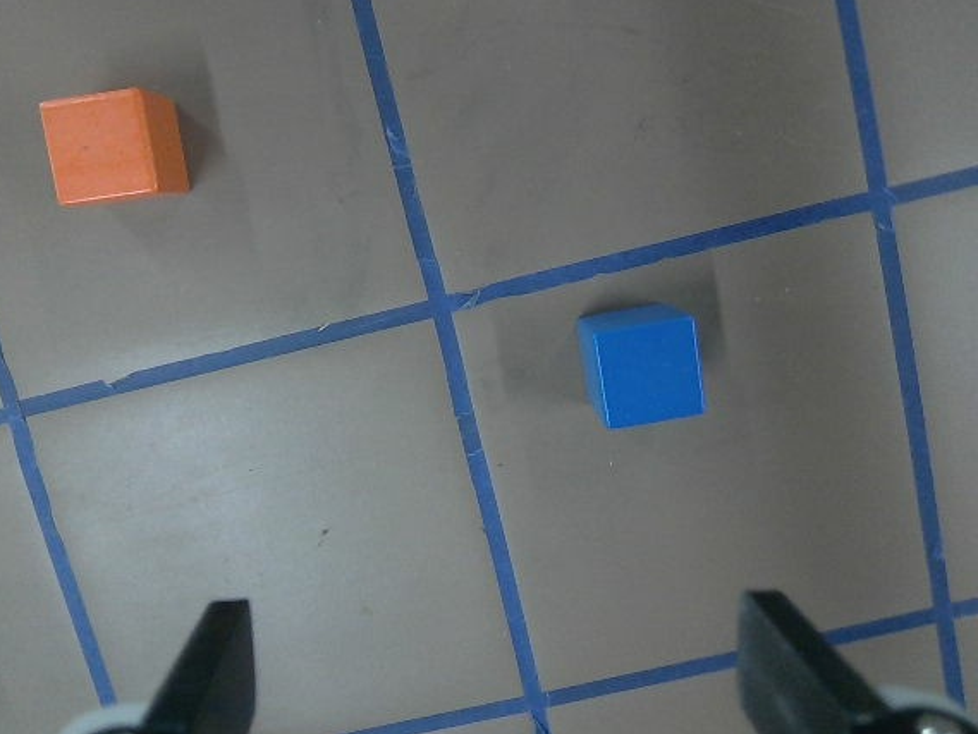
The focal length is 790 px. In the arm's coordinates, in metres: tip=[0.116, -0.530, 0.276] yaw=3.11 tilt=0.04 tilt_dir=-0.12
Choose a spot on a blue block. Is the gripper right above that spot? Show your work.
Blue block: pixel (640, 351)
Where the gripper would land: (474, 385)
Error right in the image ≈ 0.079 m
Error up in the image ≈ 0.024 m
Image right, in the arm's axes = (cos(yaw), sin(yaw)) = (cos(3.11), sin(3.11)) = (-1.000, 0.032)
Image up, in the arm's axes = (-sin(yaw), cos(yaw)) = (-0.032, -1.000)
Move = error right * image right + error up * image up = 0.079 * (-1.000, 0.032) + 0.024 * (-0.032, -1.000) = (-0.080, -0.021) m
Target = tip + move = (0.116, -0.530) + (-0.080, -0.021) = (0.036, -0.551) m
Distance to move = sqrt((-0.080)^2 + (-0.021)^2) = 0.083 m
Lined up (within 0.02 m)? 0.083 >= 0.02, so no
